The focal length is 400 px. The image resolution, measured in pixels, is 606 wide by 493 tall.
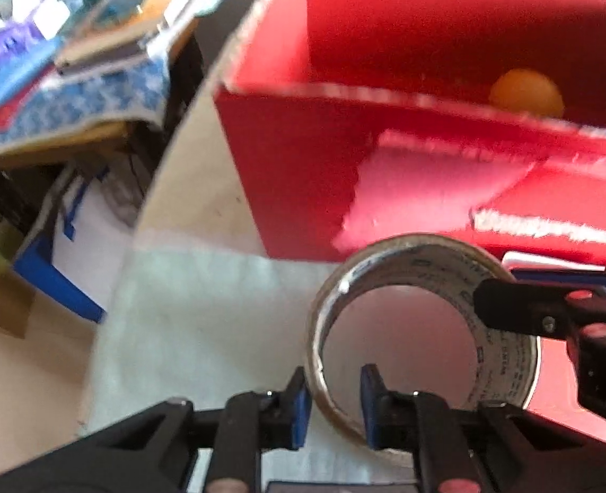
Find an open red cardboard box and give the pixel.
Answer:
(306, 175)

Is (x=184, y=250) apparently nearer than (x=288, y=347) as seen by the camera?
No

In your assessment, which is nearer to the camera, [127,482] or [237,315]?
[127,482]

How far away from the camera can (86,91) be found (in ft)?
1.278

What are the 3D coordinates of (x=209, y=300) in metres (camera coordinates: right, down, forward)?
(-0.057, 0.032, 0.233)

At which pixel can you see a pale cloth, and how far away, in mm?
(205, 329), 224 mm

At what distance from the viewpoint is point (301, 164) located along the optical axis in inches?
6.51

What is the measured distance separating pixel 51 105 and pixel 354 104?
0.440 metres

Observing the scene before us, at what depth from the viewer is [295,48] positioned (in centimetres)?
25.8

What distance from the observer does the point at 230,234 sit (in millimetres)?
254

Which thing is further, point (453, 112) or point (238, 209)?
point (238, 209)

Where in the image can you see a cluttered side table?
[30, 90]

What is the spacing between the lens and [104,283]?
857 millimetres

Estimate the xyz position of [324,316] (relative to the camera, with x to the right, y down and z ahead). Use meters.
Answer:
(0.007, 0.023, 0.131)

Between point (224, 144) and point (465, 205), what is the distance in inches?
7.72

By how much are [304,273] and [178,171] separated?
0.133 meters

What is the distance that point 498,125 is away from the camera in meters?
0.124

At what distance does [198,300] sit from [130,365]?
0.196 feet

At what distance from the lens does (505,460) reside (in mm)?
63

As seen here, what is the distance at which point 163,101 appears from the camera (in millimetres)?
377
